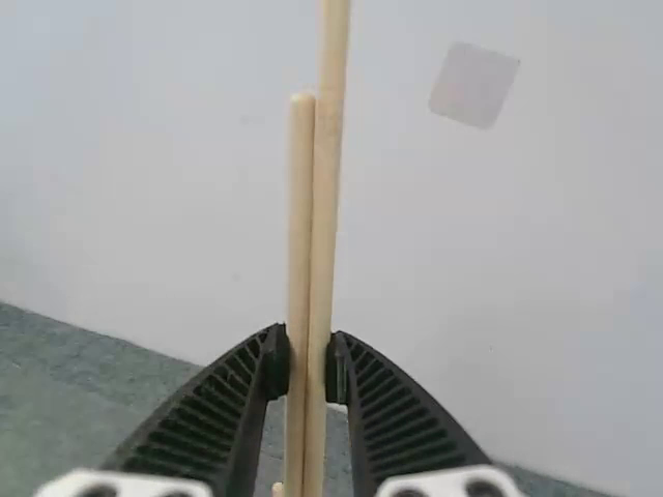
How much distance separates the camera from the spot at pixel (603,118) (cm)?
roughly 37.1 centimeters
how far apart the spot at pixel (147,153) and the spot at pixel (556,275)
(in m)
roughly 0.409 meters
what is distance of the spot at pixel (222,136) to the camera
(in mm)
roughly 444 millimeters
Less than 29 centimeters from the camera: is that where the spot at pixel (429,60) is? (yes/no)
no
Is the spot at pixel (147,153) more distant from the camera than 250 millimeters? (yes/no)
yes
